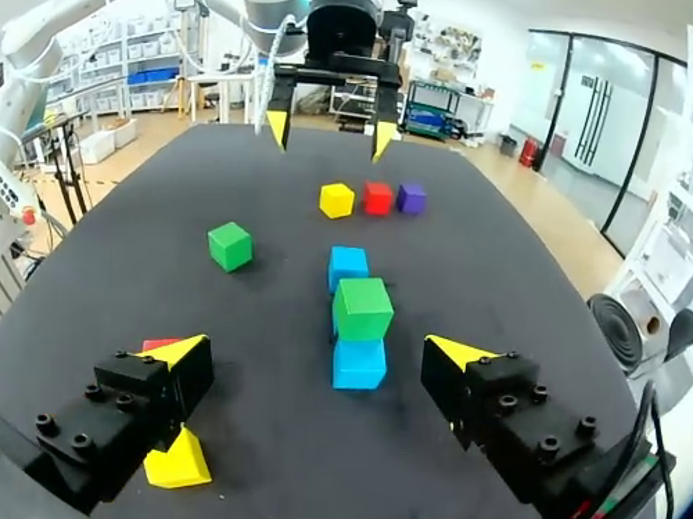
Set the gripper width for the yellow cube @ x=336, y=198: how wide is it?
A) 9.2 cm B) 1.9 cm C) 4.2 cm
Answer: C) 4.2 cm
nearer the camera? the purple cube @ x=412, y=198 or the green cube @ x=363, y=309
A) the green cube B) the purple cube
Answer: A) the green cube
